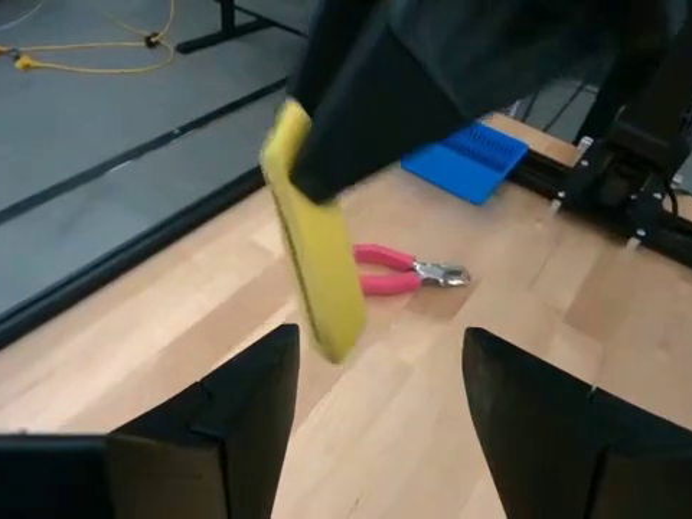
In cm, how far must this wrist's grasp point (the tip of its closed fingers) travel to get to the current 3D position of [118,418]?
34.3

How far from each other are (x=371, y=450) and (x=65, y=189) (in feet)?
6.11

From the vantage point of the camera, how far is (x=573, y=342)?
0.49 metres

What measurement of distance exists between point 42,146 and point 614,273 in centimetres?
221.6

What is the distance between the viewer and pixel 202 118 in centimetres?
228.2

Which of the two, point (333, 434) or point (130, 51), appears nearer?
point (333, 434)

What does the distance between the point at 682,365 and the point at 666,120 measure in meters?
0.26

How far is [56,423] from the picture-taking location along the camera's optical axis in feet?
1.19

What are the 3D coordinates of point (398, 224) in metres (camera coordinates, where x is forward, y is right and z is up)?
(0.586, 0.065, 0.044)

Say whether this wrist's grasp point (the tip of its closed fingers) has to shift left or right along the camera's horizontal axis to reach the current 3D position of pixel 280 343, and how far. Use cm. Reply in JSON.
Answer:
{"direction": "left", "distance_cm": 2.1}

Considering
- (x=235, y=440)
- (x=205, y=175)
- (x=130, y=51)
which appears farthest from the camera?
(x=130, y=51)

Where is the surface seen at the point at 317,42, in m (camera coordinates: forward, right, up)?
(0.126, -0.008, 0.058)

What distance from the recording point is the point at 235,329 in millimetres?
446

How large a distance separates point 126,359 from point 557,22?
41.4 cm

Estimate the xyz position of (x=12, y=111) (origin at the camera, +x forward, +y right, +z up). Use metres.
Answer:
(2.122, -1.553, 0.687)

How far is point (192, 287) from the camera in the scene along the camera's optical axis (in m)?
0.47

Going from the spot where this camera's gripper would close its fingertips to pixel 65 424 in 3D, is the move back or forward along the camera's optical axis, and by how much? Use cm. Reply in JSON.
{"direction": "forward", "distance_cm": 25.2}

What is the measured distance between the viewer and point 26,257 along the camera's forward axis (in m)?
1.54

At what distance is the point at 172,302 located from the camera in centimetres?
45.8

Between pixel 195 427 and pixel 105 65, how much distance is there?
3.00 m

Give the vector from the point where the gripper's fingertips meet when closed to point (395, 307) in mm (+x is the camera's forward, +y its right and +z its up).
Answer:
(383, 44, -31)

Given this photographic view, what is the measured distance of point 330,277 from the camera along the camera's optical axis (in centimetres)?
11.5

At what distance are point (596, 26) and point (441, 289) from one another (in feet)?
1.41

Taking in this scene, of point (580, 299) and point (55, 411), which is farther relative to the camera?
point (580, 299)

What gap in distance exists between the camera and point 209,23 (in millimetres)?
3124

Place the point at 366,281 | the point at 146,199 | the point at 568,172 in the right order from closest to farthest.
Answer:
the point at 366,281
the point at 568,172
the point at 146,199

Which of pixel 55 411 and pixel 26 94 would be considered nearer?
pixel 55 411
